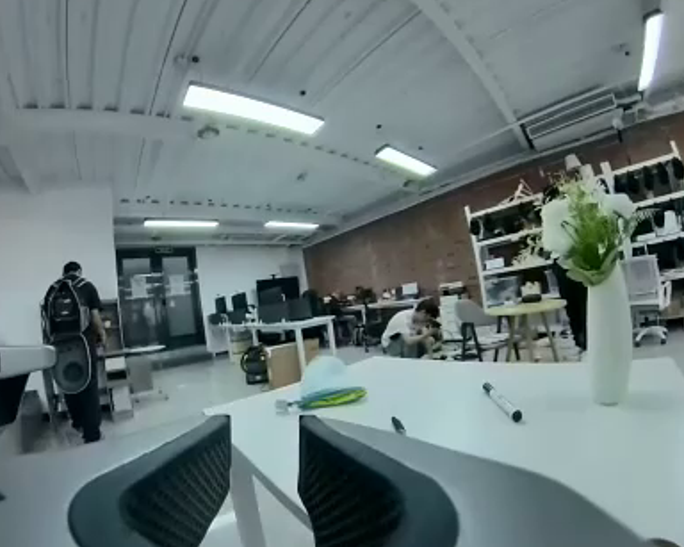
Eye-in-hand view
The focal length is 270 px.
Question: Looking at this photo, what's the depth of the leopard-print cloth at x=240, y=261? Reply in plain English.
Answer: I don't see any leopard-print cloth in this image.

